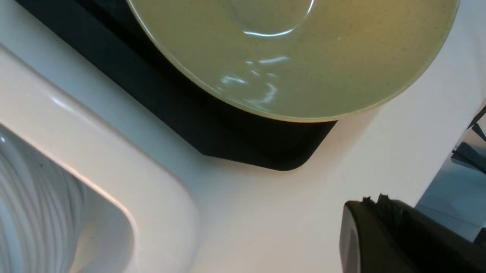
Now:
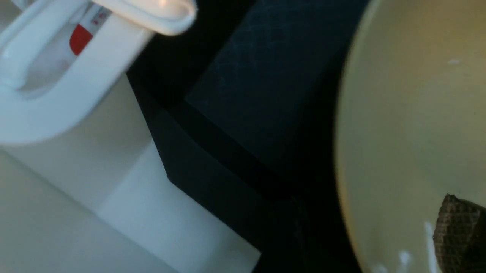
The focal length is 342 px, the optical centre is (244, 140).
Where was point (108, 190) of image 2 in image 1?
out of view
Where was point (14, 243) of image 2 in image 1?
out of view
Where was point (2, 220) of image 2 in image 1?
out of view
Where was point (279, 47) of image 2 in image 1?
out of view
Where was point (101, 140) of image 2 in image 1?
out of view
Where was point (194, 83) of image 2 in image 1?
out of view
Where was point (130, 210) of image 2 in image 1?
out of view
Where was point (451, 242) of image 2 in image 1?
on the gripper
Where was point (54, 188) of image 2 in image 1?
out of view
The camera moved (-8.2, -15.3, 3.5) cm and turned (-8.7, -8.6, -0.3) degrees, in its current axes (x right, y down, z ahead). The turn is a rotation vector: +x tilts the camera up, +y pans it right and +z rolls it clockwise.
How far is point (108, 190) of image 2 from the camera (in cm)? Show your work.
In image 1: out of view, so can't triangulate
Estimated depth: about 21.6 cm
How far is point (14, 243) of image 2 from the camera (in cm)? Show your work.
In image 1: out of view, so can't triangulate
Estimated depth: about 21.3 cm
